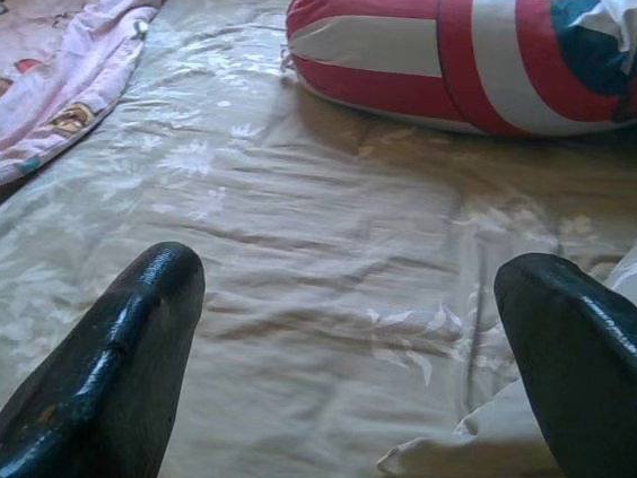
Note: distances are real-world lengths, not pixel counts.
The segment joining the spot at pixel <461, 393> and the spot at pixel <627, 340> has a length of 13.3 in.
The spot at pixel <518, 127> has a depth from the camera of 23.9 in.
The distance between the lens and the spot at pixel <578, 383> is 2.9 in.
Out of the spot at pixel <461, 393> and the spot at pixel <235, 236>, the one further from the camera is the spot at pixel <235, 236>.
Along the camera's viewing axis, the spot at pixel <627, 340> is 2.5 in out.
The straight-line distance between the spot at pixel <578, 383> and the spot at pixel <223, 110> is 26.6 in.
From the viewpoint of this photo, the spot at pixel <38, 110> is 24.1 in away.
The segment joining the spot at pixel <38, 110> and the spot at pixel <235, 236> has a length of 13.9 in.
